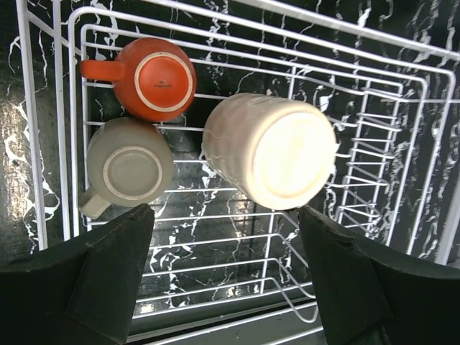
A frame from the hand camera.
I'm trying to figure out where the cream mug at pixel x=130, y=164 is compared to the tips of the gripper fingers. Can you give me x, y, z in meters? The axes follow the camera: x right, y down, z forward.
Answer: [-0.067, -0.026, 0.043]
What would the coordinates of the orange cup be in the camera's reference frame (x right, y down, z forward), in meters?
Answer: [-0.051, -0.065, 0.181]
